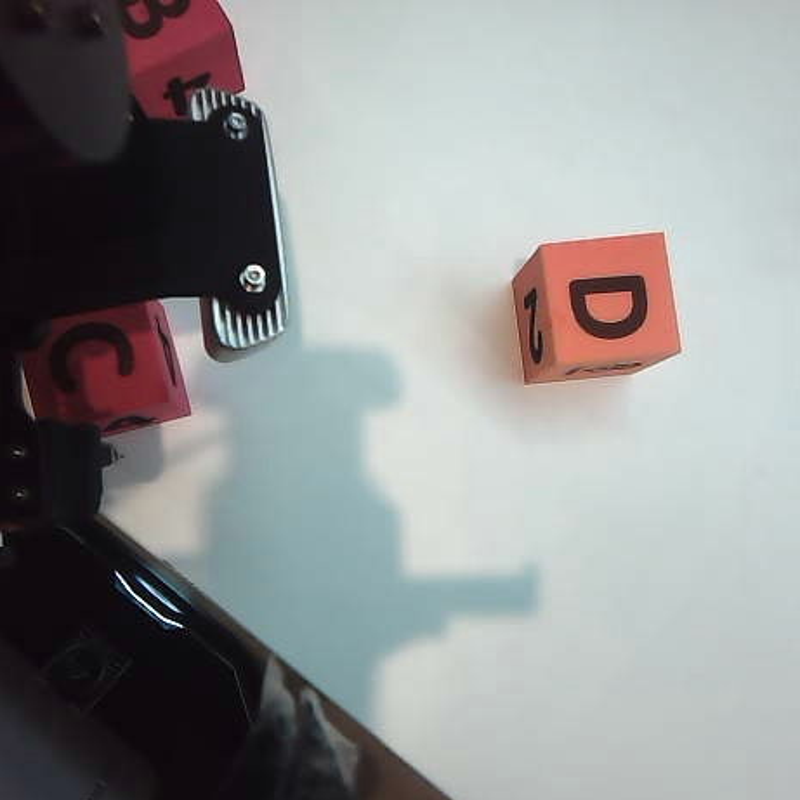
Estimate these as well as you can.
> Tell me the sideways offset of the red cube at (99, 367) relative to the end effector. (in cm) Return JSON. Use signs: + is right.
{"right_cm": -9.9}
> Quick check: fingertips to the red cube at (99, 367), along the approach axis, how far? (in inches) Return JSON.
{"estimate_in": 8.1}
